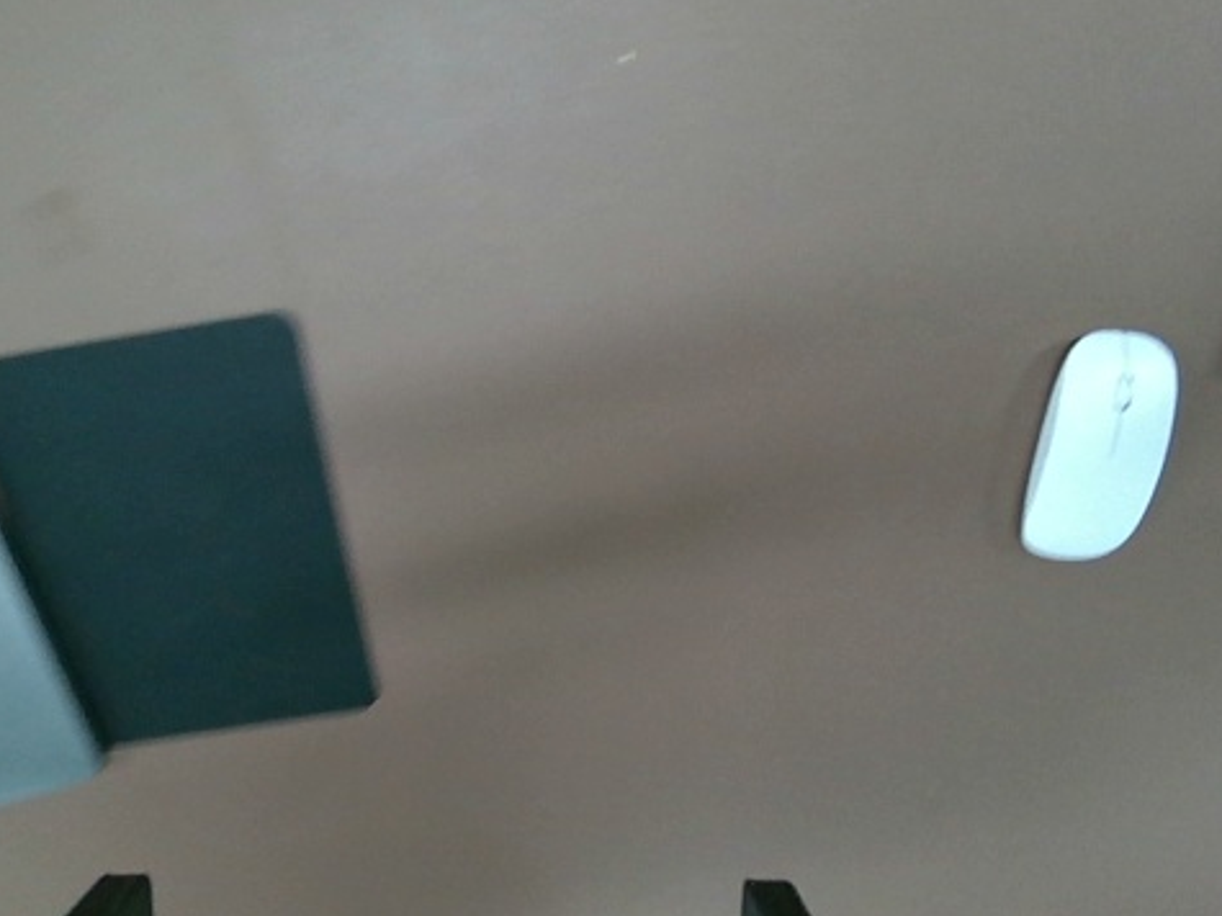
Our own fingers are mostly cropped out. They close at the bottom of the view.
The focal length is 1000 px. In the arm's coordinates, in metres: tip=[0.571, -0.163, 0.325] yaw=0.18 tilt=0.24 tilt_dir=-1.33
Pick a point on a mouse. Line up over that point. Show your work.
Mouse: pixel (1099, 443)
Going straight down, the gripper lands at: (477, 431)
Gap right in the image: about 0.297 m
Gap up in the image: about -0.010 m
Image right, in the arm's axes = (cos(yaw), sin(yaw)) = (cos(0.18), sin(0.18)) = (0.984, 0.179)
Image up, in the arm's axes = (-sin(yaw), cos(yaw)) = (-0.179, 0.984)
Move = gap right * image right + gap up * image up = 0.297 * (0.984, 0.179) + (-0.010) * (-0.179, 0.984) = (0.294, 0.043) m
Target = tip + move = (0.571, -0.163) + (0.294, 0.043) = (0.865, -0.120) m
Distance to move = sqrt(0.294^2 + 0.043^2) = 0.297 m
Lined up to begin with (within 0.02 m)? 0.297 >= 0.02, so no
